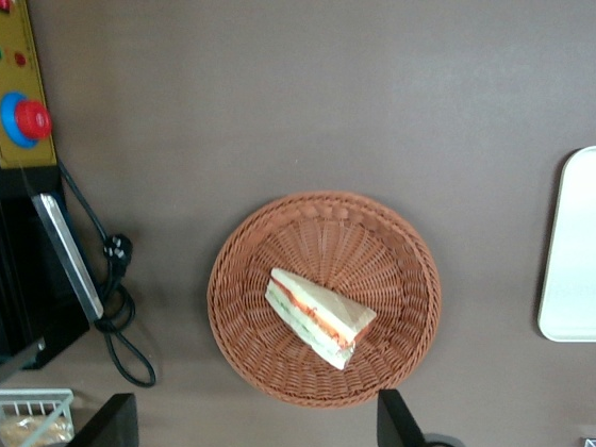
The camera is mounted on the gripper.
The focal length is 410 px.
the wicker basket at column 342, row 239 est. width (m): 0.29
